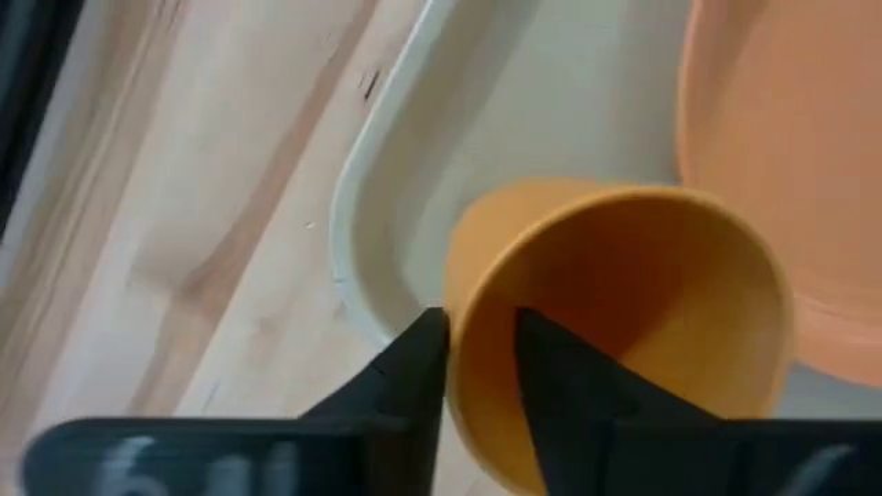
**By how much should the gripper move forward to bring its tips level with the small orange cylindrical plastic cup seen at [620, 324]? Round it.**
3 centimetres

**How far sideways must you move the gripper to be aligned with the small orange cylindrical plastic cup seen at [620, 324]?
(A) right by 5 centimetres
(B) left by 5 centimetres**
A

